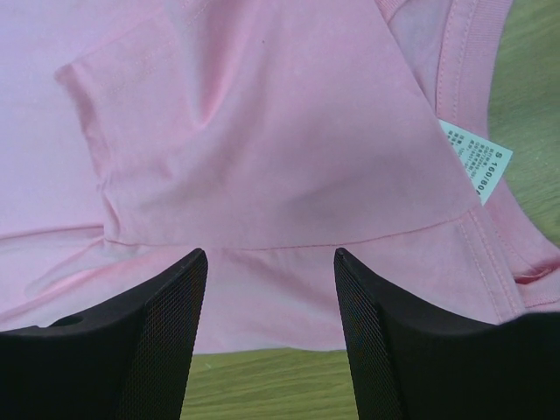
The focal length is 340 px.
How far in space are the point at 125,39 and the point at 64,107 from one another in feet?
0.207

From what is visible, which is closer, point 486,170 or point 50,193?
point 486,170

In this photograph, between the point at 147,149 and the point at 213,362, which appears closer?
the point at 147,149

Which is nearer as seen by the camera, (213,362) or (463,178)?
(463,178)

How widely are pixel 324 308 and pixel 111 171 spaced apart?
0.162m

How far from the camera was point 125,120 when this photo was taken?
20.8 centimetres

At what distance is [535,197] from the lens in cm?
16.9

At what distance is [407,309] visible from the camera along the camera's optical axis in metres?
0.082

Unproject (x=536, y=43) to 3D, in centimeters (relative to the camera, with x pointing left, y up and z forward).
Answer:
(-11.2, 7.4, 14.9)

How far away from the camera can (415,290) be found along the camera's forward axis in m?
0.199

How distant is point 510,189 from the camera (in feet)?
0.558

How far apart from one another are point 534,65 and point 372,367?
15.3 cm

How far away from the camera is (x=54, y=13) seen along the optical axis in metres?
0.198

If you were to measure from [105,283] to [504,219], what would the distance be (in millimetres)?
260

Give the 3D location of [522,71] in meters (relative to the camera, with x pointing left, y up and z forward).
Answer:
(-0.109, 0.064, 0.154)

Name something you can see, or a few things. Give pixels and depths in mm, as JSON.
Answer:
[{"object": "tucked sleeve", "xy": [262, 149], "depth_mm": 193}]

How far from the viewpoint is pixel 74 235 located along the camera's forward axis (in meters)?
0.245

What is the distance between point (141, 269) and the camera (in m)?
0.240
